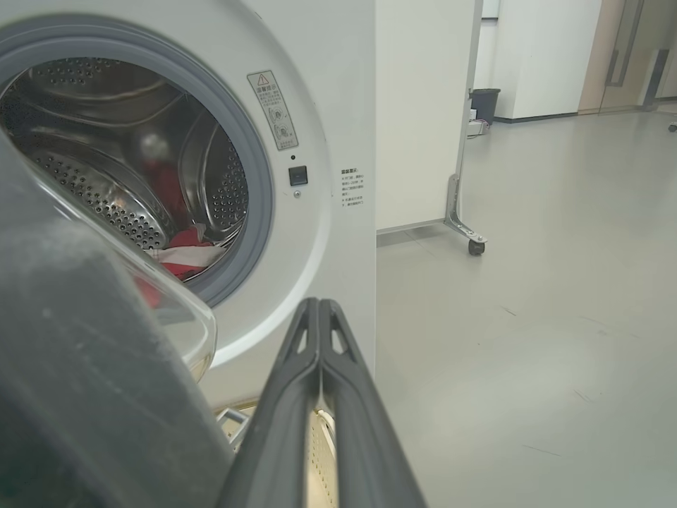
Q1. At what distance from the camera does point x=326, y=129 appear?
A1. 38.0 cm

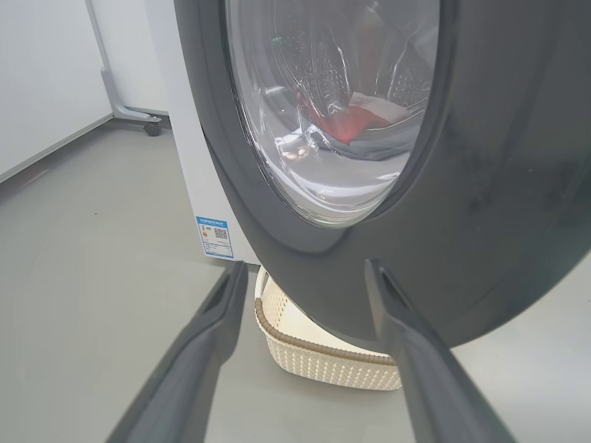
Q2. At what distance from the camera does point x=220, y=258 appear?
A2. 68.3 cm

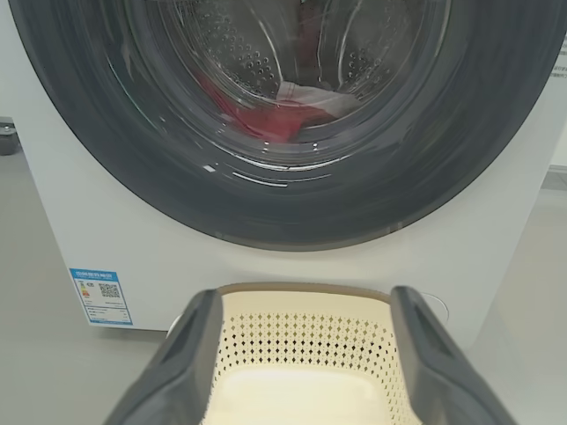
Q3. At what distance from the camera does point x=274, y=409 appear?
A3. 55.4 cm

